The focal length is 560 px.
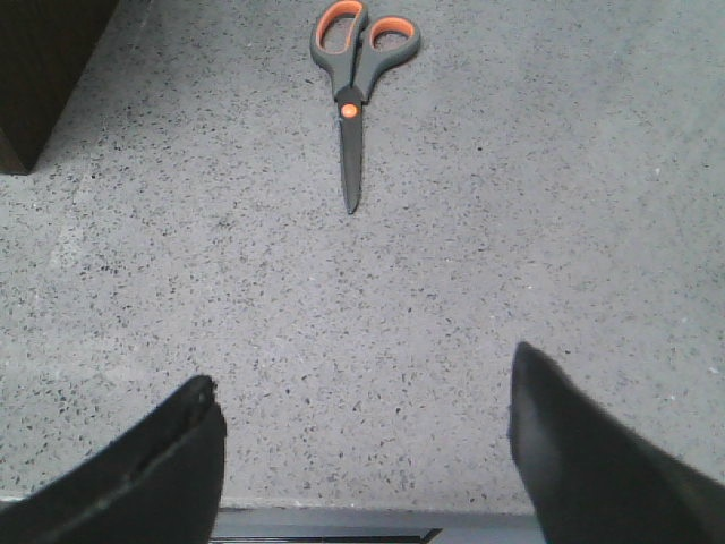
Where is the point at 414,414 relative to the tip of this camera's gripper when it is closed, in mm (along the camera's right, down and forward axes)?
(22, 39, 140)

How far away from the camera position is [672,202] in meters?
0.345

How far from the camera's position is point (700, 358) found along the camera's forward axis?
28.4cm

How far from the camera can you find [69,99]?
35.5 centimetres

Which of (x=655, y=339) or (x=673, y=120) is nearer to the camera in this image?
(x=655, y=339)

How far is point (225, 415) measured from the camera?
25.0cm

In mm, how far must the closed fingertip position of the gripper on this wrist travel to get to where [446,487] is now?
144

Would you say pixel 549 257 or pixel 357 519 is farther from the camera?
pixel 549 257

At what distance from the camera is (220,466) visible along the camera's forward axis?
0.111m

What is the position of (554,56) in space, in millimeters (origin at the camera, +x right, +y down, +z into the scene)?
(148, -153, 424)

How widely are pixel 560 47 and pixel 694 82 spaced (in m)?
0.102

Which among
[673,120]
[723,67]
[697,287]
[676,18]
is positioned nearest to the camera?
[697,287]

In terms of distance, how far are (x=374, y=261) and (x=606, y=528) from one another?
0.758 feet

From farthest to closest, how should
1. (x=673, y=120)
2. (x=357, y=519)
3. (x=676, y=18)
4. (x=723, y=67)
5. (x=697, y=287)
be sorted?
(x=676, y=18)
(x=723, y=67)
(x=673, y=120)
(x=697, y=287)
(x=357, y=519)

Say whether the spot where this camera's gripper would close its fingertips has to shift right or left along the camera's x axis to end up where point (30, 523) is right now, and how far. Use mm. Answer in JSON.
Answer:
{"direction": "left", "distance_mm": 42}

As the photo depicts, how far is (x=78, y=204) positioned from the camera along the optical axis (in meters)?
0.309

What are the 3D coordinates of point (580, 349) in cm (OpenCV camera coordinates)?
(11.1, 4.6, 28.2)

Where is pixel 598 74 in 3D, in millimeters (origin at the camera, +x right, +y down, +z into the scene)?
(177, -136, 415)

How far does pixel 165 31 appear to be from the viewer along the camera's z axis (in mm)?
404

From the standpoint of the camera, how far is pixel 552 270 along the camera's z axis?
0.309 m

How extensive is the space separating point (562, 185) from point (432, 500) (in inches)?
8.15

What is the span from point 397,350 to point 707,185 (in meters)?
0.237

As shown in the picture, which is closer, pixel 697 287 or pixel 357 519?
pixel 357 519

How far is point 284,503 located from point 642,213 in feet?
0.857

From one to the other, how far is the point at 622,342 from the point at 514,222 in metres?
0.087

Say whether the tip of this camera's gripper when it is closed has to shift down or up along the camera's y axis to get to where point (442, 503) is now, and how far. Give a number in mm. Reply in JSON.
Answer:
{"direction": "down", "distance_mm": 71}

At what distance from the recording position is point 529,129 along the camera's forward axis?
374 mm
